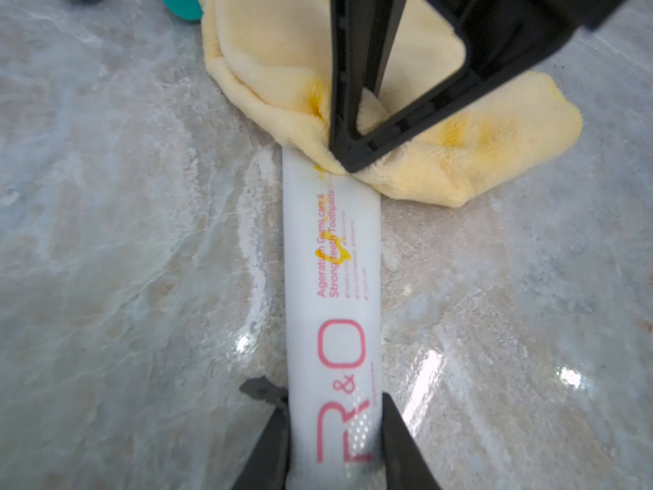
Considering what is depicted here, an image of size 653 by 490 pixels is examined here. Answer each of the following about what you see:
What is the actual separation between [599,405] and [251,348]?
0.499 feet

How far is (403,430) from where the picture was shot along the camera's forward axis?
0.073 metres

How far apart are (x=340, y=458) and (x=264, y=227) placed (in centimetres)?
8.4

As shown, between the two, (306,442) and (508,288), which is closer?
(306,442)

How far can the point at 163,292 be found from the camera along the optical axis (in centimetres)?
10.7

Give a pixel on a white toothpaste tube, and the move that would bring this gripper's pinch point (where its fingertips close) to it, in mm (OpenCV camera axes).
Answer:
(332, 297), offset (-2, -35, -5)

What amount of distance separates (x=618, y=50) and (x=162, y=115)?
34.3cm

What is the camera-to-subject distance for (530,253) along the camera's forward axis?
5.39 inches

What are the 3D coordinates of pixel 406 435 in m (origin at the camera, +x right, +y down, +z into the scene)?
(0.021, 0.047, 0.072)

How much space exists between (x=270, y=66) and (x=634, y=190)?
227 mm

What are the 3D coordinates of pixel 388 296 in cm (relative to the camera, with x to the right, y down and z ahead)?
(2.7, 2.1, 11.9)

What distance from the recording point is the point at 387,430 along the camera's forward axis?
7.4 cm

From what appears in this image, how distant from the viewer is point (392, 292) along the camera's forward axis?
120 millimetres

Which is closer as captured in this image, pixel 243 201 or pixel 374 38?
pixel 374 38

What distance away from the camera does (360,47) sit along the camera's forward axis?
0.092 m

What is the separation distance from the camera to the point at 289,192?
0.365 feet

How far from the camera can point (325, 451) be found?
0.238 ft

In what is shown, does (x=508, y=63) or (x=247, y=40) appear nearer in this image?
(x=508, y=63)
